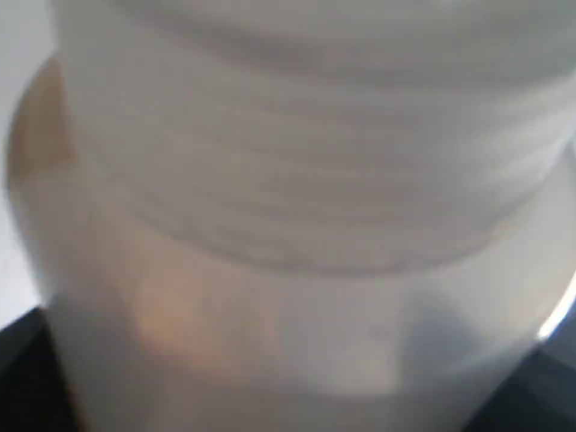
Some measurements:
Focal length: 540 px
Question: What's the depth to the spot at (6, 256)? Use a full sentence.
Answer: By my estimate, the spot at (6, 256) is 32.8 cm from the camera.

Question: what is distance of the spot at (26, 74) to the camera
Use a full sentence.
Answer: Seen from the camera, the spot at (26, 74) lies at a depth of 32.7 cm.

Question: Could you tell me how far apart the spot at (20, 57) and the spot at (26, 74) really are? Use a full sentence.
Answer: The distance separating the spot at (20, 57) and the spot at (26, 74) is roughly 1.1 cm.

Question: Where along the depth axis is the spot at (1, 188), counting from the camera? Use a full sentence.
Answer: The spot at (1, 188) has a depth from the camera of 31.7 cm.

